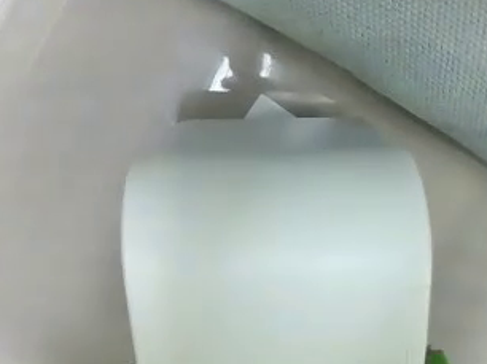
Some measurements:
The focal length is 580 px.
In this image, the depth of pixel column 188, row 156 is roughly 9.1 cm.
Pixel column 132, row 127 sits 15.0 cm from the camera.
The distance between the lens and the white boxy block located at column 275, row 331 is 8.5 cm.
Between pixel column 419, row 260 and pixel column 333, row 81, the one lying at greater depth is pixel column 333, row 81.
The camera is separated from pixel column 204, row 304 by 8.4 cm.
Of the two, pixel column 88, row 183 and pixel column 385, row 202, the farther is pixel column 88, row 183.
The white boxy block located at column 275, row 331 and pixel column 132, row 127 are 8.2 cm apart.
